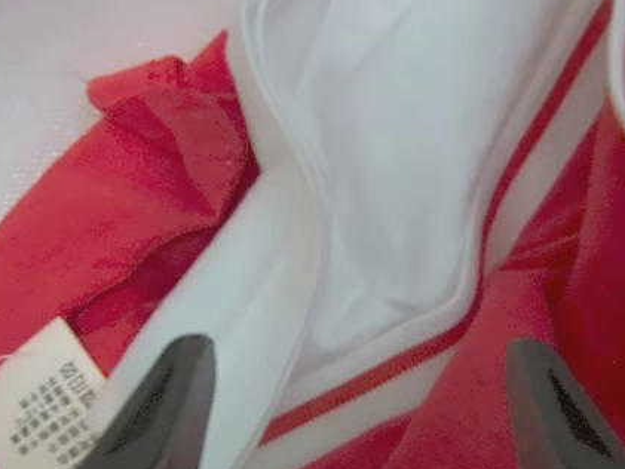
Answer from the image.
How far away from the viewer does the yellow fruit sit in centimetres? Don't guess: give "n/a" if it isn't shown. n/a
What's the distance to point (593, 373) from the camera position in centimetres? 11.4
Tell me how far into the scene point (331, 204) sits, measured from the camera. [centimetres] 13.6
